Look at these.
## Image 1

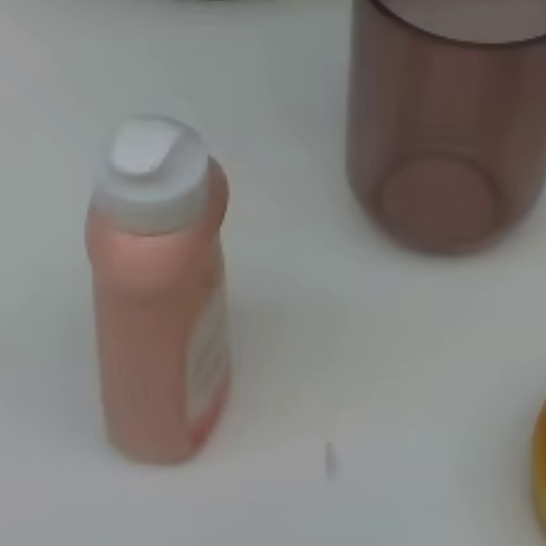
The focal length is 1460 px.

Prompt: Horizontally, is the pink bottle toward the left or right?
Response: left

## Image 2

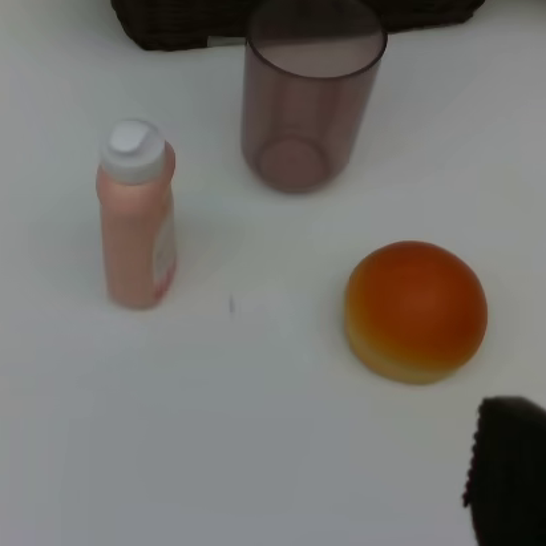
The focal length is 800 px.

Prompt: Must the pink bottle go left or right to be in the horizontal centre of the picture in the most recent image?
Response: right

